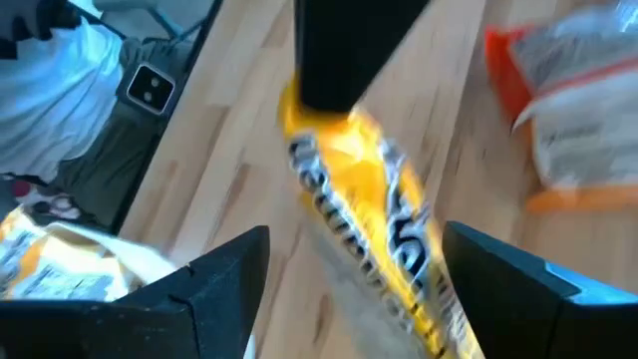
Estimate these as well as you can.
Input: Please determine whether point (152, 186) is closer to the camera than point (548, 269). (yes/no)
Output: No
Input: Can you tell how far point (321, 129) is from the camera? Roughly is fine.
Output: 3 inches.
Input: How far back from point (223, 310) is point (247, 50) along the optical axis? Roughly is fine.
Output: Roughly 11 inches.
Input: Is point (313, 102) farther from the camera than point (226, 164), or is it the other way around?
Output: I'd go with point (226, 164).
